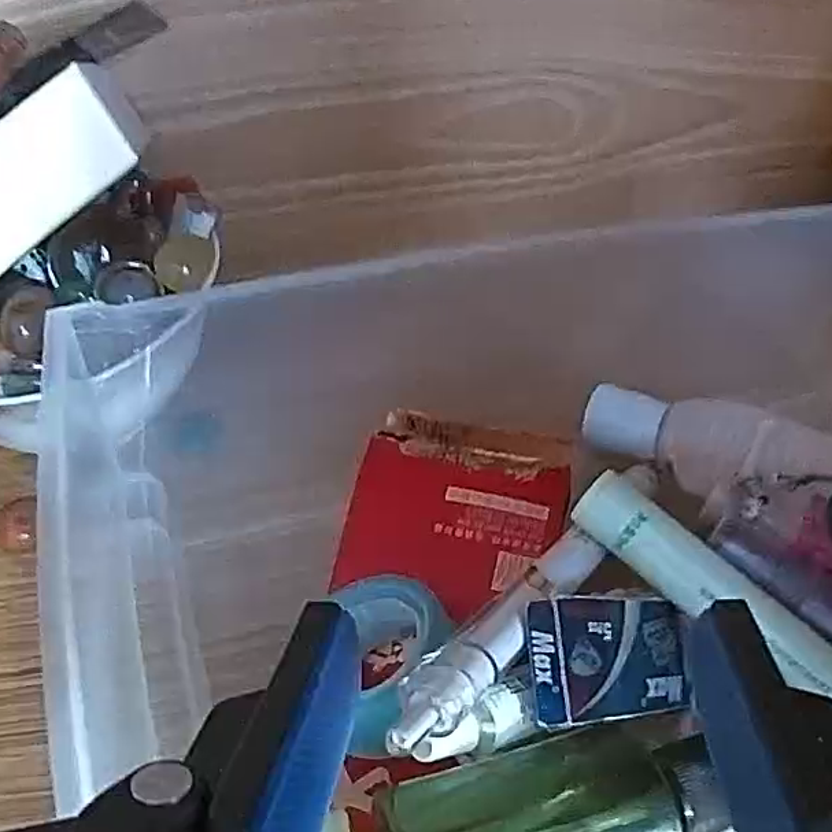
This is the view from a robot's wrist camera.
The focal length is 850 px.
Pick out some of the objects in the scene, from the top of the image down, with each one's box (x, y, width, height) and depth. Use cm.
- blue tape roll: [328, 576, 126, 181], 18.1 cm
- small dark blue box: [525, 595, 164, 134], 17.0 cm

